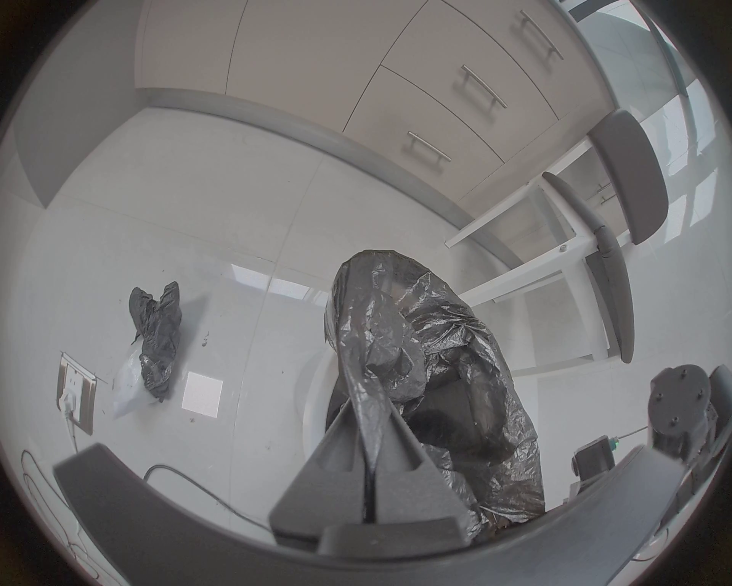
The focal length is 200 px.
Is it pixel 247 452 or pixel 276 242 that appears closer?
pixel 247 452

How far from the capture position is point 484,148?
43.9 centimetres

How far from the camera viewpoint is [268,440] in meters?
0.26

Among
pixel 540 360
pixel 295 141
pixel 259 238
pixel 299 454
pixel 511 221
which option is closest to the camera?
pixel 299 454

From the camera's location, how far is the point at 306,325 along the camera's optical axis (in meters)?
0.37

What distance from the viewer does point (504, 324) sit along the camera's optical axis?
760 millimetres

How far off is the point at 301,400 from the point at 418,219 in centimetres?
66.1

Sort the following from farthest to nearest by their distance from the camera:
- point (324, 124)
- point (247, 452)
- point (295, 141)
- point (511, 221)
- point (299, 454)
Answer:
point (511, 221) > point (295, 141) > point (324, 124) > point (299, 454) > point (247, 452)

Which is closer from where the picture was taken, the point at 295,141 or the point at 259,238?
the point at 259,238

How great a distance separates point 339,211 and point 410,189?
1.103 ft

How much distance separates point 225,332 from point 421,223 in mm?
671

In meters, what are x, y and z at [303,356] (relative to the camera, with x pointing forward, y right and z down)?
(0.347, -0.116, 0.116)

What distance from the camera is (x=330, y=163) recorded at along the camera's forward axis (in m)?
0.57

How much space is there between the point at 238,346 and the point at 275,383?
8.9 cm

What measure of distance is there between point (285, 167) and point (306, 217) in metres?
0.19

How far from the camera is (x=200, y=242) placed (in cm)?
31.4

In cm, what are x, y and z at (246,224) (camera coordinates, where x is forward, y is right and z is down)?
(37.4, -25.8, -14.9)

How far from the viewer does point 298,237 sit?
16.78 inches

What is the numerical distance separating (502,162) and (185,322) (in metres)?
0.88

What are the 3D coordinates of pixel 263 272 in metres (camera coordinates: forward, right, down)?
(0.362, -0.202, -0.042)

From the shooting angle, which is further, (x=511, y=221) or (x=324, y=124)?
(x=511, y=221)

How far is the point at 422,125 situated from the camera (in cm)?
42.1

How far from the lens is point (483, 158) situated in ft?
1.53
